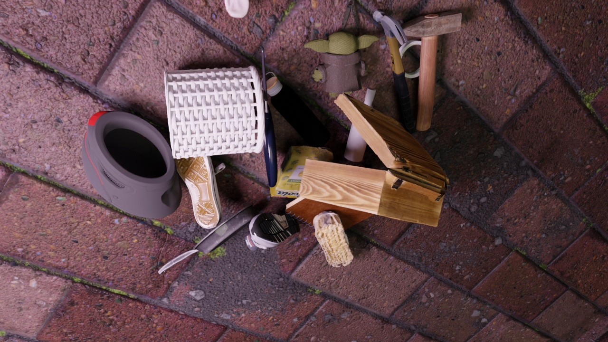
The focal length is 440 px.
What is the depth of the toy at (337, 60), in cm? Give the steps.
Edge pixels: (305, 43), (373, 43)
Real span across the view ≈ 16.0 cm
Span in the image = 373 - 305 = 68 px
Depth = focal length × real span / span in the image = 440 × 16.0 / 68 = 103.5 cm
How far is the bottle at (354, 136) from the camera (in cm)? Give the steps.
Edge pixels: (369, 88), (352, 161)
Real span across the view ≈ 19.6 cm
Span in the image = √((369 - 352)² + (161 - 88)²) = 75 px
Depth = focal length × real span / span in the image = 440 × 19.6 / 75 = 115.0 cm
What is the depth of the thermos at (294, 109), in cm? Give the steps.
Edge pixels: (266, 74), (328, 141)
Real span across the view ≈ 22.1 cm
Span in the image = √((328 - 266)² + (141 - 74)²) = 91 px
Depth = focal length × real span / span in the image = 440 × 22.1 / 91 = 106.9 cm
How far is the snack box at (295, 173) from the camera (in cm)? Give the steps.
Edge pixels: (320, 147), (272, 197)
Real span across the view ≈ 18.1 cm
Span in the image = √((320 - 272)² + (197 - 147)²) = 69 px
Depth = focal length × real span / span in the image = 440 × 18.1 / 69 = 115.4 cm
